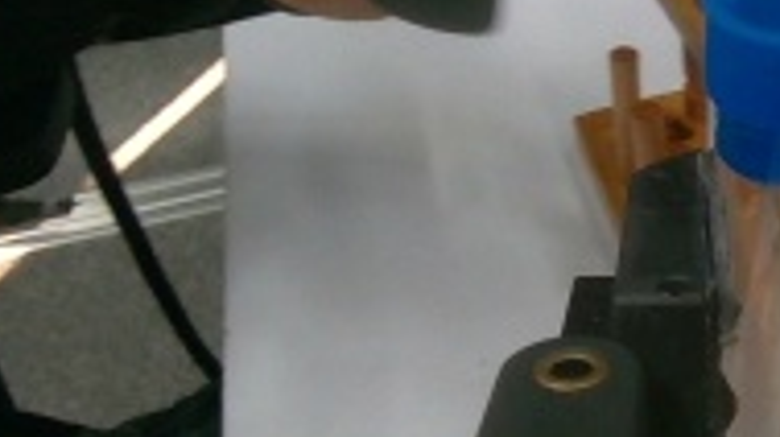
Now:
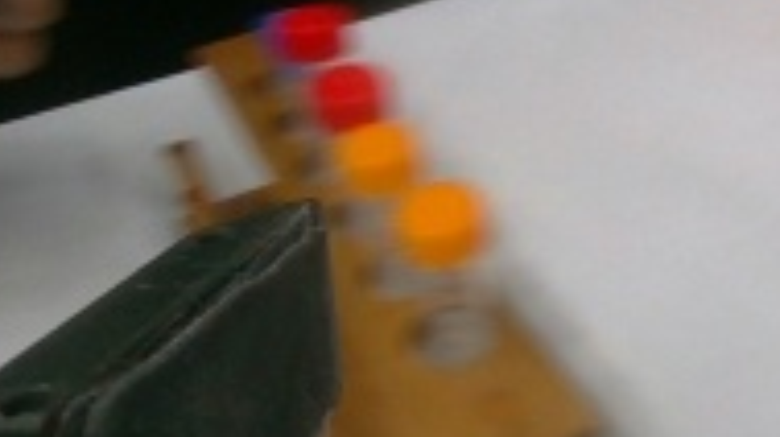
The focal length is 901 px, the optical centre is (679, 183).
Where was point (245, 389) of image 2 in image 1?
on the gripper
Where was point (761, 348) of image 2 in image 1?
out of view
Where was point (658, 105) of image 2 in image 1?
out of view
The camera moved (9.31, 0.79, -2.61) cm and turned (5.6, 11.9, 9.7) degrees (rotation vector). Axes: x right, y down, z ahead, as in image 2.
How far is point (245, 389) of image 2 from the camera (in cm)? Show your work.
In image 1: it moves with the camera, so can't triangulate
Depth: about 7.2 cm
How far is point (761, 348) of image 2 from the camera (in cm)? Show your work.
In image 1: out of view, so can't triangulate
Depth: about 33.6 cm
